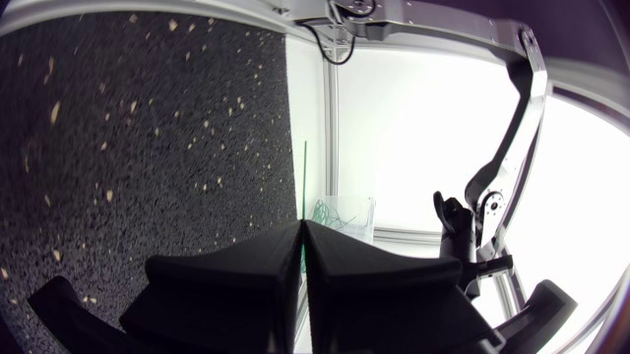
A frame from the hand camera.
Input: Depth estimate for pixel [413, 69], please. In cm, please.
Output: Pixel [413, 69] sits 61.7 cm from the camera.
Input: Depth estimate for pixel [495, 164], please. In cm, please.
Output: Pixel [495, 164] sits 24.7 cm from the camera.
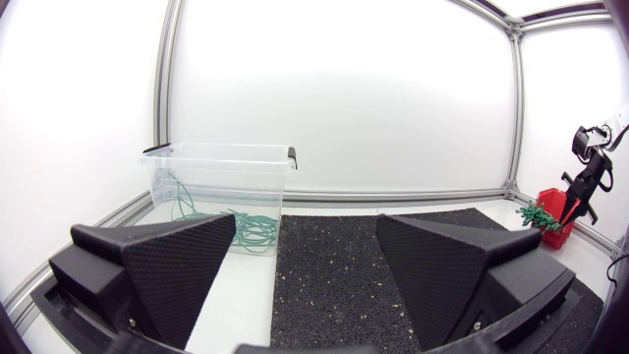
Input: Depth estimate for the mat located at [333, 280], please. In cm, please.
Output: The mat located at [333, 280] sits 29.7 cm from the camera.
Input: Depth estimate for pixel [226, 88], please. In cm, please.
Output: Pixel [226, 88] sits 57.6 cm from the camera.
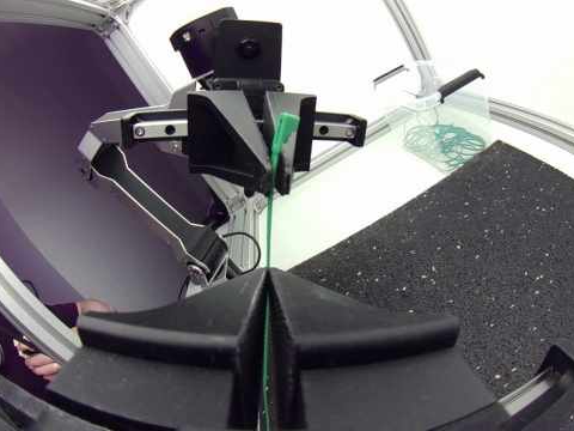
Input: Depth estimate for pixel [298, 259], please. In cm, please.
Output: Pixel [298, 259] sits 54.9 cm from the camera.
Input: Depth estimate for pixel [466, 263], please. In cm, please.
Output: Pixel [466, 263] sits 30.8 cm from the camera.
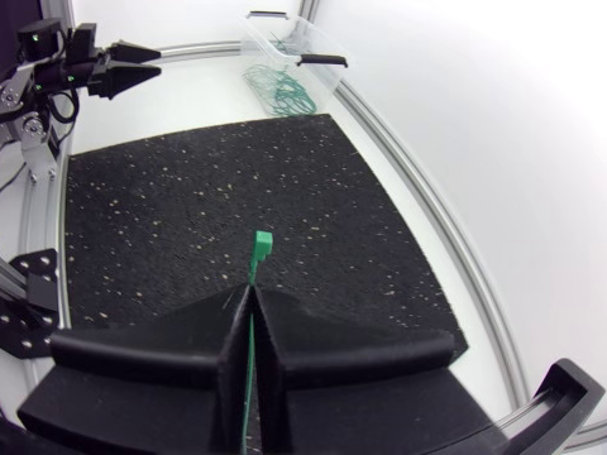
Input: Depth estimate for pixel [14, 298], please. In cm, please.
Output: Pixel [14, 298] sits 19.6 cm from the camera.
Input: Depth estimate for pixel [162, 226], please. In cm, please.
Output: Pixel [162, 226] sits 39.6 cm from the camera.
